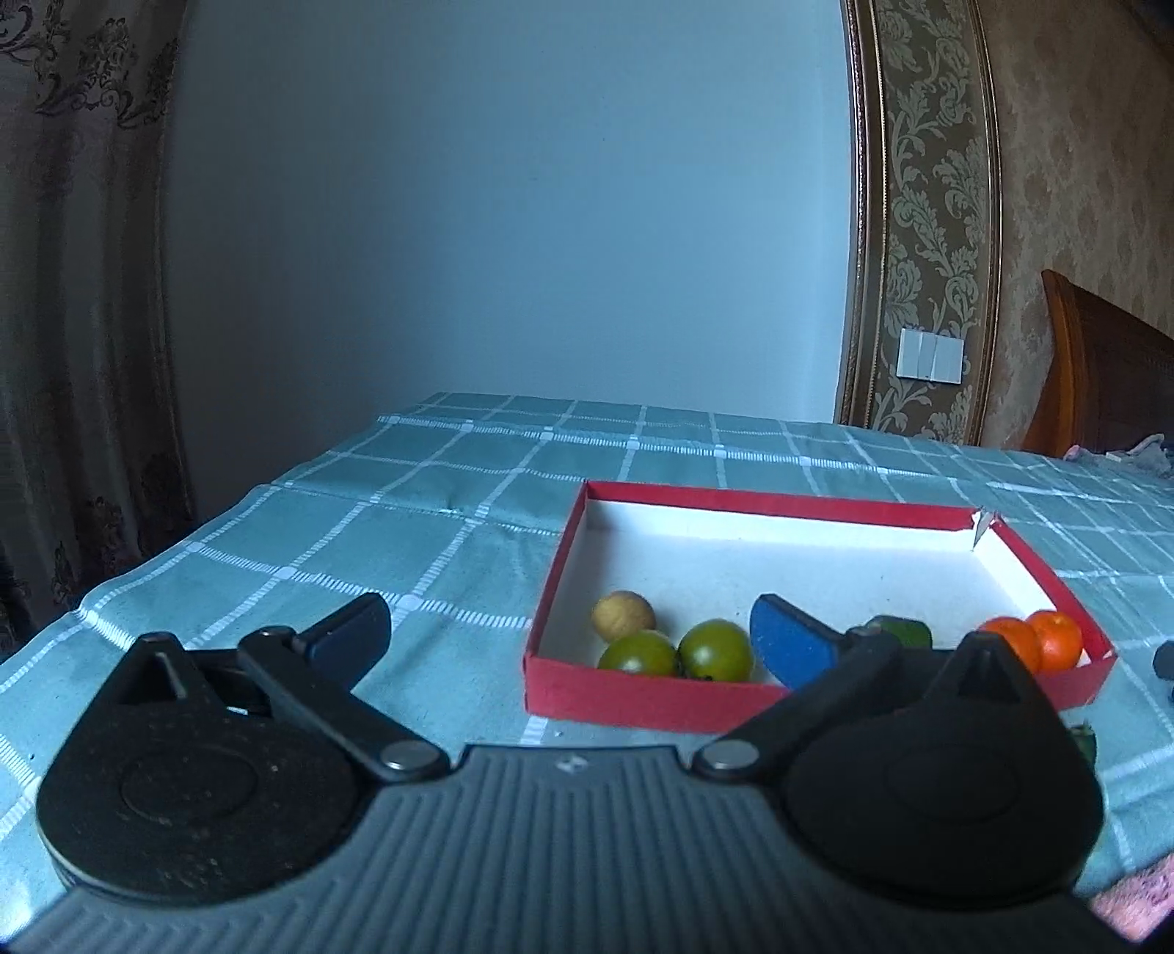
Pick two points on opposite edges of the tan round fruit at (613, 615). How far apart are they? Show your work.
Physical size ≈ 2.8 cm
Edge pixels: (593, 623), (649, 604)
Size in pixels = sqrt((649 - 593)^2 + (623 - 604)^2) = 59 px
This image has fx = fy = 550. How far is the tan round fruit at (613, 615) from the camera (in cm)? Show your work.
Depth = focal length * physical size / size in pixels = 550 * 2.8 / 59 = 26.1 cm
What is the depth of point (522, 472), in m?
0.479
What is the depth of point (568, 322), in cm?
87.8
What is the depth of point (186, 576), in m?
0.284
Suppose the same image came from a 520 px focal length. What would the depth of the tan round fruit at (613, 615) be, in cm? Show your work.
Depth = focal length * physical size / size in pixels = 520 * 2.8 / 59 = 24.7 cm
